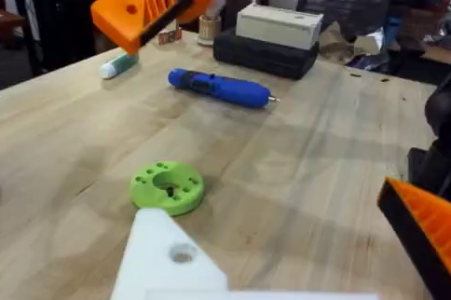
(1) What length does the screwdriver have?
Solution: Approximately 22.0 cm.
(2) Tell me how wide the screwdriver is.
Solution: Approximately 4.1 cm.
